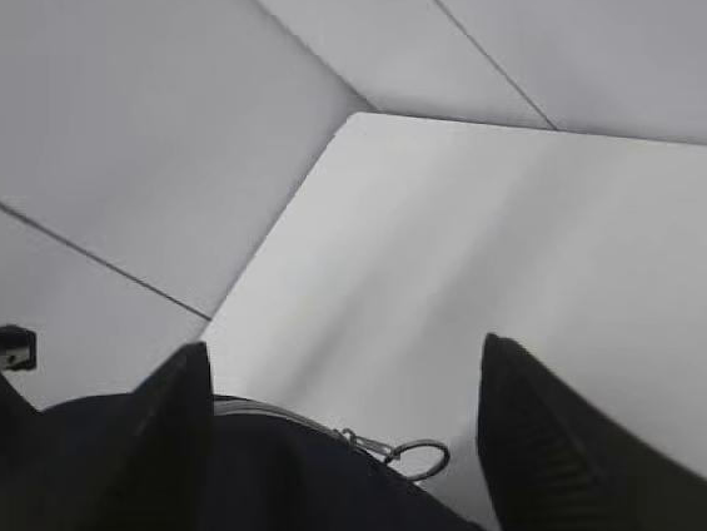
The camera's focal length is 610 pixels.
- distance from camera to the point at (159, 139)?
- 0.781 meters
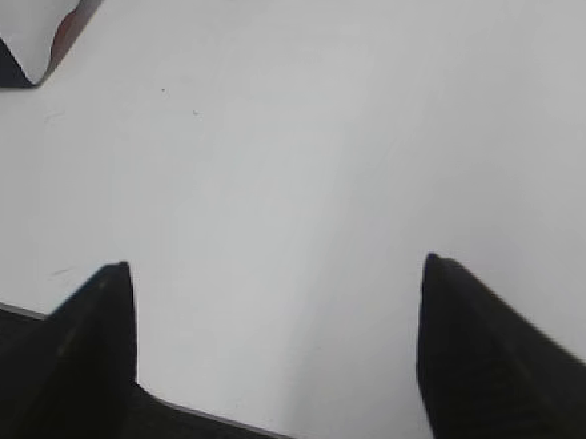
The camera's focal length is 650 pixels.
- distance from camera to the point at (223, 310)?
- 0.347 meters
